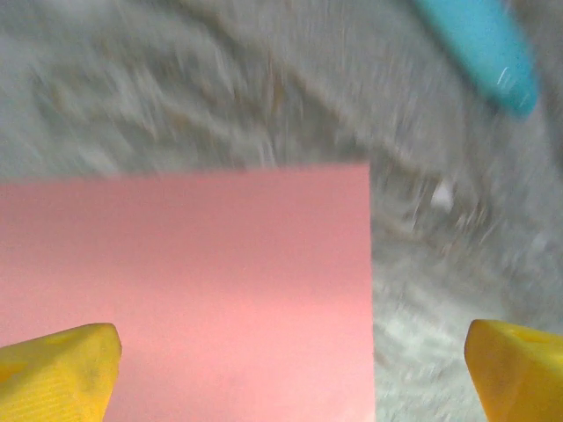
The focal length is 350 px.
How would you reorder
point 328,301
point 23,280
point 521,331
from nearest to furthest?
1. point 521,331
2. point 23,280
3. point 328,301

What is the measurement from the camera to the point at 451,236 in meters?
0.238

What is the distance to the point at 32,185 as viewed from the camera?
0.126 metres

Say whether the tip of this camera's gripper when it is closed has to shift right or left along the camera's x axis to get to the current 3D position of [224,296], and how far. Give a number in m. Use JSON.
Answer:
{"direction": "left", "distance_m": 0.030}

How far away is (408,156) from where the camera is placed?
0.213 meters

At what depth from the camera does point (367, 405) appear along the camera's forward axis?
0.214 m

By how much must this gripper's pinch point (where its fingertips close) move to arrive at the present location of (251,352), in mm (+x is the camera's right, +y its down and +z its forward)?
(-19, 36, 81)

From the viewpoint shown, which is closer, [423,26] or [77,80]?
[77,80]

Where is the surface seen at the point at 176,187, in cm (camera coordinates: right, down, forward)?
(-4.8, -1.0, 15.0)

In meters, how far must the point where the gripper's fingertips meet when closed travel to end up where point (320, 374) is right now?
0.119

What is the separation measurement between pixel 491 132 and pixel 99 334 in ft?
0.891

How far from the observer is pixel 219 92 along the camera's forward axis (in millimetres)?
156

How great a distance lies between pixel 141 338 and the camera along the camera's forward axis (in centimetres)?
14.8

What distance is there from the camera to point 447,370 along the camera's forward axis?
249 mm

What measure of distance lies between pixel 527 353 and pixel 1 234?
163 millimetres

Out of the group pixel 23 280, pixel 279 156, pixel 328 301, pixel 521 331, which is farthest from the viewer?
pixel 328 301

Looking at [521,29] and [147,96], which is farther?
[521,29]

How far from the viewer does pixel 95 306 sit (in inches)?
5.47

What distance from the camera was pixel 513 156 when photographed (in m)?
0.265

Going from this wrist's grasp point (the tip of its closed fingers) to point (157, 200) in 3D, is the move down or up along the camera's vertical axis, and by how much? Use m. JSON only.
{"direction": "up", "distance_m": 0.040}

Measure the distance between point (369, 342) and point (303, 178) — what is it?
11.0cm

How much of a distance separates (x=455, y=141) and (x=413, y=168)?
4.3 cm

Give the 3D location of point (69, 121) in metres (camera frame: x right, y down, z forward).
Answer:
(-0.082, -0.034, 0.130)

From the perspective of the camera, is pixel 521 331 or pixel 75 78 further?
pixel 75 78

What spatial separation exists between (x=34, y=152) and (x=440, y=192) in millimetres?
221

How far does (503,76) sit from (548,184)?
13.5 cm

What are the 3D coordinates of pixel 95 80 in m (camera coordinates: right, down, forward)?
(-0.074, -0.051, 0.133)
